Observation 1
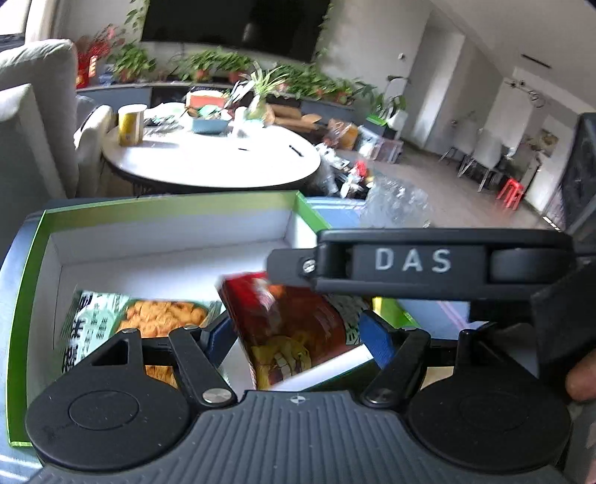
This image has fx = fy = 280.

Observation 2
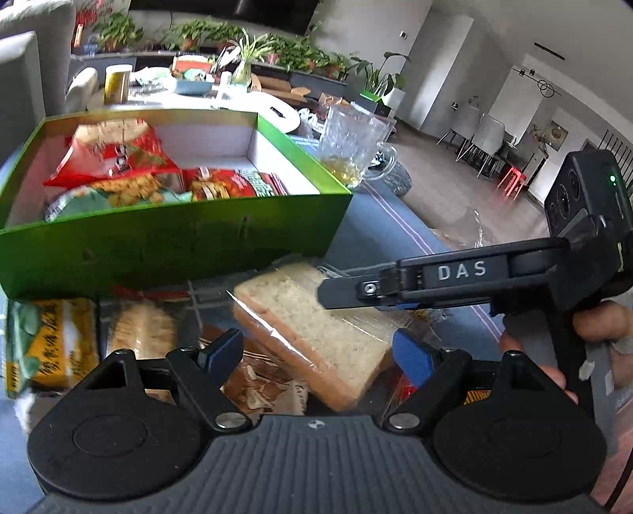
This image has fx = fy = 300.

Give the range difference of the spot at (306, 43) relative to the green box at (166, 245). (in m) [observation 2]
1.99
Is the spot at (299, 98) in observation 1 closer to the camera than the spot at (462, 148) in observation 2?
yes
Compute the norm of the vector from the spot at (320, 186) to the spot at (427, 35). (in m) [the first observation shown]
3.70
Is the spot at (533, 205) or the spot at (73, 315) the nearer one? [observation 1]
spot at (73, 315)
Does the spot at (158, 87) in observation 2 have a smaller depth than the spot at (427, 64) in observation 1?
yes
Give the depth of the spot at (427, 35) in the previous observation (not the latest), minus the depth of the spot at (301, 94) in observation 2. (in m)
0.53
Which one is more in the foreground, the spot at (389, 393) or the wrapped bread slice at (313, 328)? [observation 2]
wrapped bread slice at (313, 328)
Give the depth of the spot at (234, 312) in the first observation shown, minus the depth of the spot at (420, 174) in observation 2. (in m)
-2.43
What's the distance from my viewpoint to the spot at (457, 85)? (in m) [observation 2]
3.46
